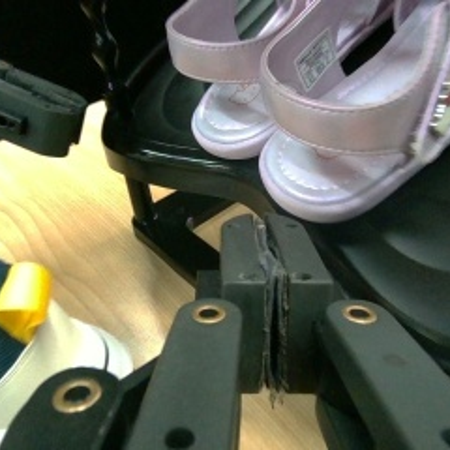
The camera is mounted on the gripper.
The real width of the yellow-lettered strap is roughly 0.7 in.
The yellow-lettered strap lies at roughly 6.1 in from the camera.
